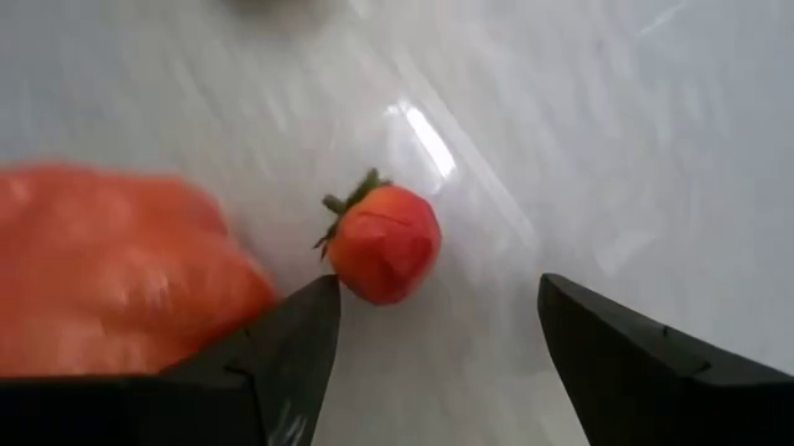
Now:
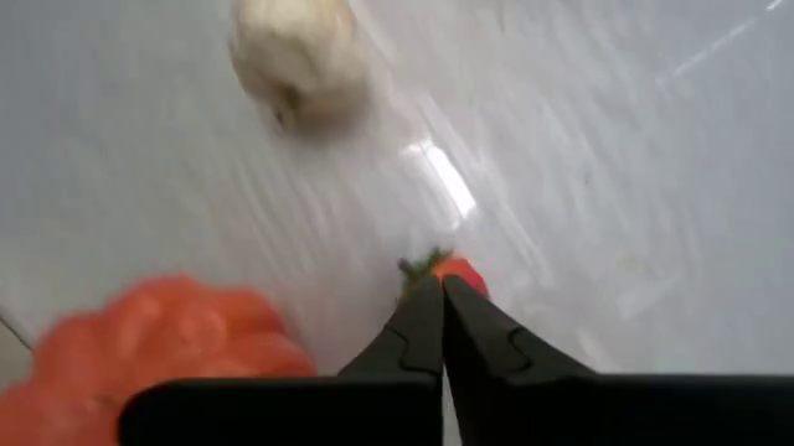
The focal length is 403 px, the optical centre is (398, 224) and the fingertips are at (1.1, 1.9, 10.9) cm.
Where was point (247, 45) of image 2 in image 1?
out of view
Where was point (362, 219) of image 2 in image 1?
[331, 120]
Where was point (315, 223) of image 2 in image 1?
[271, 117]
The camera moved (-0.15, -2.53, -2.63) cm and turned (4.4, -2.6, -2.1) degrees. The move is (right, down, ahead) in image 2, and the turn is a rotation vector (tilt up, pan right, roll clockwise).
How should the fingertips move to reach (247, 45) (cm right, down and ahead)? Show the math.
Same point in image 1: out of view, so can't triangulate
Estimated depth ≈ 12.9 cm
Right of the camera = (x − centre x) × depth ÷ focal length = (247 − 398) × 12.9 ÷ 403 = -4.8 cm
Down from the camera = (y − centre y) × depth ÷ focal length = (45 − 224) × 12.9 ÷ 403 = -5.7 cm
From the fingertips = (right, down, depth) − fingertips = (-4.8, -5.7, 12.9) − (1.1, 1.9, 10.9) = (-5.9, -7.6, 2.0) cm
Would the fingertips close on that exact spot? no
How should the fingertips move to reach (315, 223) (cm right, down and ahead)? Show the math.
Same point in image 1: (271, 117)
Lens distortion: small
With the camera's turn undone = (271, 117) rotated by (-4.4, 2.6, 2.1) degrees = (296, 147)
Parallax in y = 147 − 223 = -76 px
Pixels from centre = 147 − 224 = -77 px
Depth = (focal length × move down − pixels from centre × move ahead) ÷ parallax = (403 × (-2.53) − (-77) × (-2.63)) ÷ (-76) = (-1019.59 − 202.51) ÷ (-76) = -1222.1 ÷ (-76) = 16.1 cm
Right of the camera = (x − centre x) × depth ÷ focal length = (315 − 398) × 16.1 ÷ 403 = -3.3 cm
Down from the camera = (y − centre y) × depth ÷ focal length = (223 − 224) × 16.1 ÷ 403 = 0.0 cm
From the fingertips = (right, down, depth) − fingertips = (-3.3, 0.0, 16.1) − (1.1, 1.9, 10.9) = (-4.4, -1.9, 5.2) cm
Would the fingertips close on that exact spot? no
